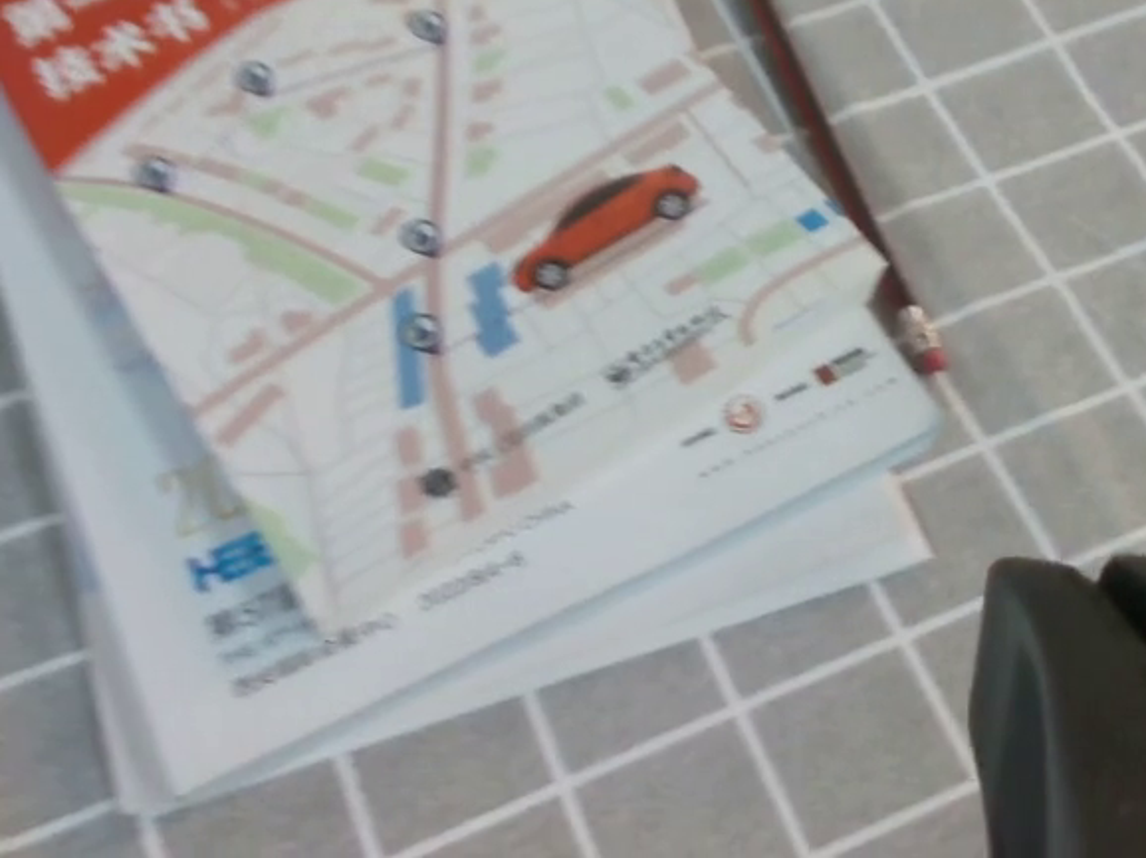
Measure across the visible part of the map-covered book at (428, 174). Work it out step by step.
Real size: about 17.4 cm
Opposite edges: (117, 294), (706, 69)
Size in pixels = sqrt((706 - 117)^2 + (294 - 69)^2) = 631 px
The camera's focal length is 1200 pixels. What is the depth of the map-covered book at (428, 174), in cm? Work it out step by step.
Depth = focal length * real size / size in pixels = 1200 * 17.4 / 631 = 33.1 cm
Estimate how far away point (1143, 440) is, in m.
0.339
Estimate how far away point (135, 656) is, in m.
0.296
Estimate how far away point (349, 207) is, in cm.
33.0
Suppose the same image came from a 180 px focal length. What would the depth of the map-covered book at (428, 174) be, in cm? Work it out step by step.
Depth = focal length * real size / size in pixels = 180 * 17.4 / 631 = 5.0 cm
